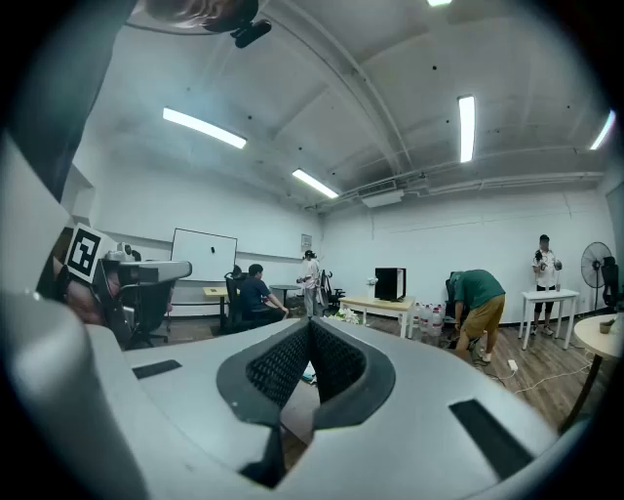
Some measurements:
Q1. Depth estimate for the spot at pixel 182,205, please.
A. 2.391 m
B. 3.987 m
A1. A. 2.391 m

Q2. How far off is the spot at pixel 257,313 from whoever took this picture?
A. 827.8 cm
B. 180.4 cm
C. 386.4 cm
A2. B. 180.4 cm

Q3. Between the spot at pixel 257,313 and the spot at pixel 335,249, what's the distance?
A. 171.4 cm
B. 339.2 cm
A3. B. 339.2 cm

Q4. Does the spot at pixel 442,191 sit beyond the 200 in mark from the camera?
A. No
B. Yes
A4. A. No

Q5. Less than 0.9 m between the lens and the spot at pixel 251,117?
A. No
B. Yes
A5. A. No

